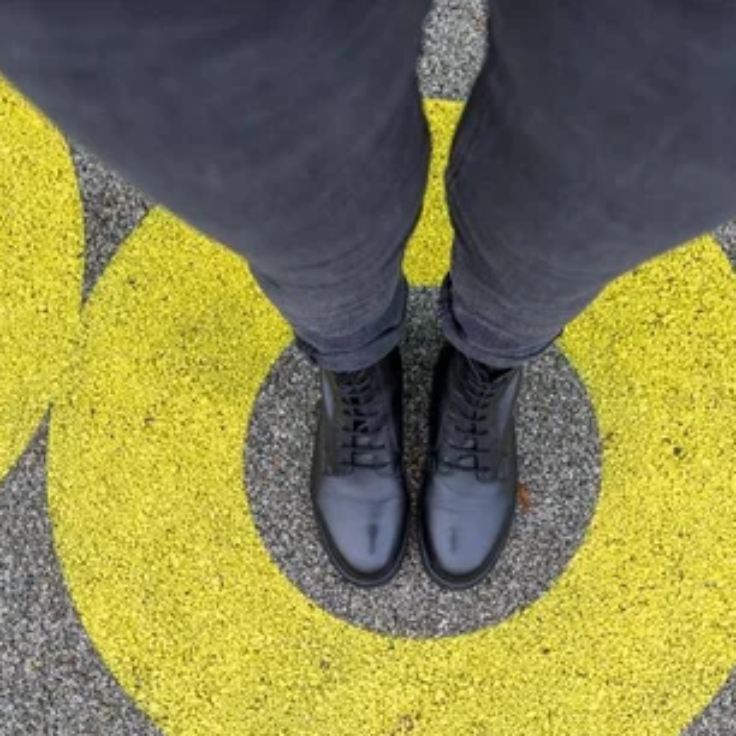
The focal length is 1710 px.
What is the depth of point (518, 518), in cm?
200.1
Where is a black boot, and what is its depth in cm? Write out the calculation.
Position in the image: (467, 470)
Endpoints: (460, 588), (475, 361)
Apparent size = √((475 − 460)² + (588 − 361)²) = 227 px
Actual size ≈ 25.7 cm
Depth = focal length × actual size / apparent size = 1710 × 25.7 / 227 = 193.6 cm
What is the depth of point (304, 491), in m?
2.001
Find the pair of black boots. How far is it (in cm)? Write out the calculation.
Position in the image: (448, 472)
Endpoints: (366, 585), (465, 357)
Apparent size = √((465 − 366)² + (585 − 357)²) = 249 px
Actual size ≈ 28.3 cm
Depth = focal length × actual size / apparent size = 1710 × 28.3 / 249 = 194.3 cm
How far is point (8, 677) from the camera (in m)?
1.955
